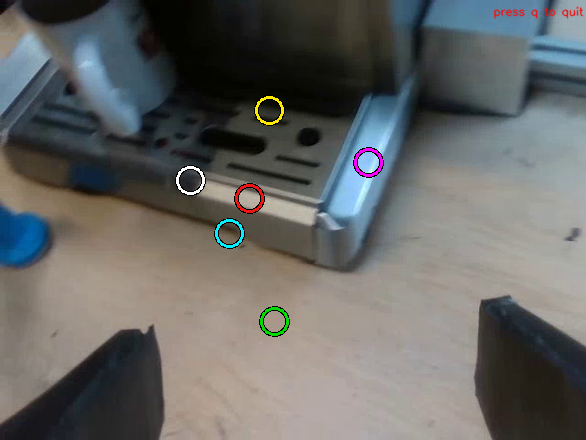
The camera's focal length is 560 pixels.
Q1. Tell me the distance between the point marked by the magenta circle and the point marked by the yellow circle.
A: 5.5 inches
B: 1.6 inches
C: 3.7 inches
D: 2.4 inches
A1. C: 3.7 inches

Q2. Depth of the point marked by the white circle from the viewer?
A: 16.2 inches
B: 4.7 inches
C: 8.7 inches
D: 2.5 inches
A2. A: 16.2 inches

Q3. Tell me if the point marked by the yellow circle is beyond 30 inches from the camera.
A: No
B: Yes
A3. A: No

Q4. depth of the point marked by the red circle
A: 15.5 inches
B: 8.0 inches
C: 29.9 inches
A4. A: 15.5 inches

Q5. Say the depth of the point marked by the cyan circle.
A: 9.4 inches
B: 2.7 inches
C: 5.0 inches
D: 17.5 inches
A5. D: 17.5 inches

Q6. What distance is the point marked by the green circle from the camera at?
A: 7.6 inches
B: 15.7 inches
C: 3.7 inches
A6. B: 15.7 inches

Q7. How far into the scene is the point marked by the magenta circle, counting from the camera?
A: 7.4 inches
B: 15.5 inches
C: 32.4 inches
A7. B: 15.5 inches

